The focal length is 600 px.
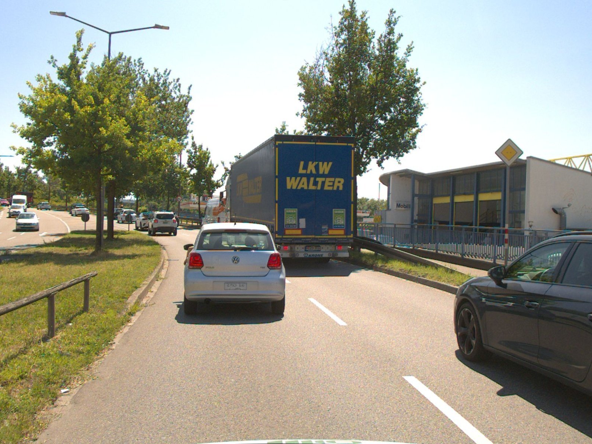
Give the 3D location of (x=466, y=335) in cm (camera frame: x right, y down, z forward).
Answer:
(196, 124, 693)

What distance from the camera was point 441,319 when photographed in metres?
9.43

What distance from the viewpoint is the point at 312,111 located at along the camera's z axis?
2413 cm

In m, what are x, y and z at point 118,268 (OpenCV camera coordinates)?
(-4.72, 1.19, 15.82)

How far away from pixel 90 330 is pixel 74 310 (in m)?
1.43

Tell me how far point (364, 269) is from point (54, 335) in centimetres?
1289

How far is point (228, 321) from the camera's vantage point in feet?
30.1

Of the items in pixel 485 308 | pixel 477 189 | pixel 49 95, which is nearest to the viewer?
pixel 485 308

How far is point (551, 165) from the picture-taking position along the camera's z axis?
37.4 metres

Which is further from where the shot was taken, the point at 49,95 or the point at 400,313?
the point at 49,95

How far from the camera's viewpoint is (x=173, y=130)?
3219 centimetres

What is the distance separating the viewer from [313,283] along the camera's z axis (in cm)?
1473

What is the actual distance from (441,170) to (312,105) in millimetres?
23699

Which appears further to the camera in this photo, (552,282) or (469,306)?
(469,306)

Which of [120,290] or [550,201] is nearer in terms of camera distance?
[120,290]

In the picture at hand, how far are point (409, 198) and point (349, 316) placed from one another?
41.5 meters

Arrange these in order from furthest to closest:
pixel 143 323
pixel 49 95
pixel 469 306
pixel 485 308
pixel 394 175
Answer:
pixel 394 175 > pixel 49 95 > pixel 143 323 > pixel 469 306 > pixel 485 308

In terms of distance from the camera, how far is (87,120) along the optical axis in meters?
20.4

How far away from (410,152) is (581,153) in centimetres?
2158

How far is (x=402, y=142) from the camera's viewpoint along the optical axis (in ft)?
76.4

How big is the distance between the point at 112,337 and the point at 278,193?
11.4m

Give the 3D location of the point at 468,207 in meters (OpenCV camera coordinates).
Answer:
(14.57, -1.19, 50.76)

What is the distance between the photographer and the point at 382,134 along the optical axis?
23903 millimetres
